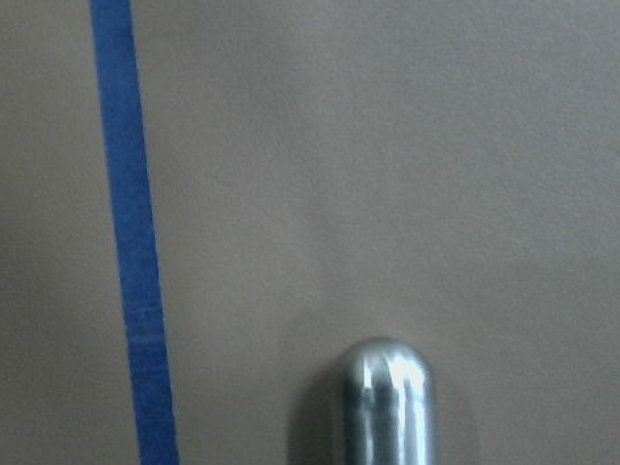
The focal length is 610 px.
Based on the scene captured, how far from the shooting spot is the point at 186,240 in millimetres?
152

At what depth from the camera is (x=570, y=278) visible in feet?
0.483

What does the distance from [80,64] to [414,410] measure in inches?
4.50

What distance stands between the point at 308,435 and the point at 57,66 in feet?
0.359

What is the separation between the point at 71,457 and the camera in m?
0.156

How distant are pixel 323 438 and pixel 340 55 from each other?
0.095 metres

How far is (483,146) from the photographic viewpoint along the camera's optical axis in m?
0.148

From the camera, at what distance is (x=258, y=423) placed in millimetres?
153

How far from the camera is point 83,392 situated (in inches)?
6.11

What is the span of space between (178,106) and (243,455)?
88 mm

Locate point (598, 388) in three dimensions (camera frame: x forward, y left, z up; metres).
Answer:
(0.148, -0.073, -0.039)

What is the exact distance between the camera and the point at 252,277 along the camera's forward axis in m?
0.152

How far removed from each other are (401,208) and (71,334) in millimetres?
88

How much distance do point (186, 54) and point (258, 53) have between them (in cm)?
1.7

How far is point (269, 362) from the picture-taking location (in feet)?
0.499

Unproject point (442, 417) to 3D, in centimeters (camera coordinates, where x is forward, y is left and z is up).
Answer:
(15.0, -3.3, -4.7)

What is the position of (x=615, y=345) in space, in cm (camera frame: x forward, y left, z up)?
(14.7, -7.6, -2.8)

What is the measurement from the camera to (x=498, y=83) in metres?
0.147
